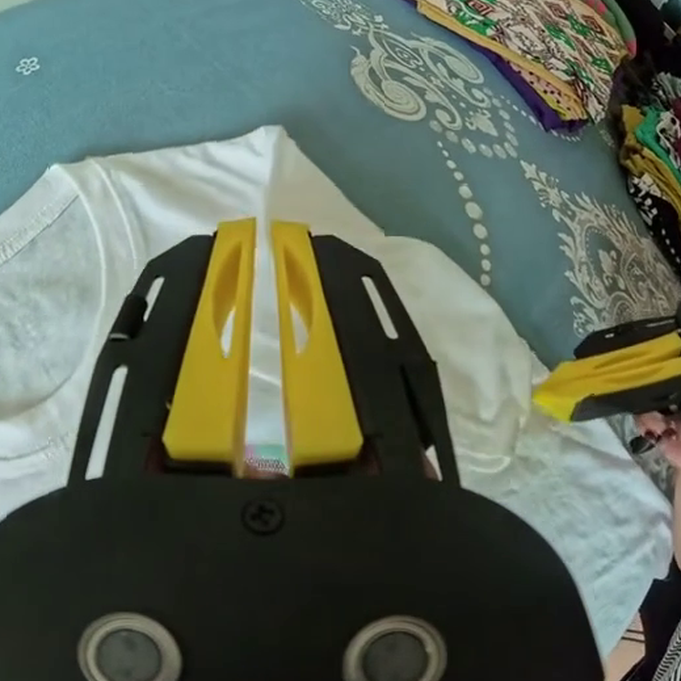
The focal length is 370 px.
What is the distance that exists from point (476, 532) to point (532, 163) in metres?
0.596

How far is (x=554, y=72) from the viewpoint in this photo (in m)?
0.471

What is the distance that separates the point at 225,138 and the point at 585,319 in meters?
0.496

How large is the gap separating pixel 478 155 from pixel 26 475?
59.3 centimetres

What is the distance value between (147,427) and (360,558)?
0.044m

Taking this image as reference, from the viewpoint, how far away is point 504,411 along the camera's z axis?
0.352 metres

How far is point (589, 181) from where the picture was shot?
0.561 meters

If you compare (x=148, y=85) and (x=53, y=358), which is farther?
(x=148, y=85)

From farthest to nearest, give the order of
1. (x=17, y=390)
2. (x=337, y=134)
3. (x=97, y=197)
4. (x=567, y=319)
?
(x=567, y=319) → (x=337, y=134) → (x=97, y=197) → (x=17, y=390)

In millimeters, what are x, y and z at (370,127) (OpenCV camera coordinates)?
(44, -243, 386)

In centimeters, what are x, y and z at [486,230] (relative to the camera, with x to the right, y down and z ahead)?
(17.7, -12.0, 41.5)

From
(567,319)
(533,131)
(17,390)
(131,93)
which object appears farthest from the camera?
(533,131)

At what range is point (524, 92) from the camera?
1.791ft

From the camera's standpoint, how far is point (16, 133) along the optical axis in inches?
8.60

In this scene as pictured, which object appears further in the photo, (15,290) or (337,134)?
(337,134)

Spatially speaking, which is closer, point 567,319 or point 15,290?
point 15,290

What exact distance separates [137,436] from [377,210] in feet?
1.114

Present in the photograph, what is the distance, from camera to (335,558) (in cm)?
5.3

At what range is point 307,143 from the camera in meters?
0.346

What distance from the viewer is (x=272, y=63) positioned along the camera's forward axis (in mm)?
355

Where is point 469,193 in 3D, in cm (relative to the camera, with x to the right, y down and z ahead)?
(16.4, -16.9, 42.0)

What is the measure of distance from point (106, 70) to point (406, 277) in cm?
38.7

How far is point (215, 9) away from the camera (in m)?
0.342
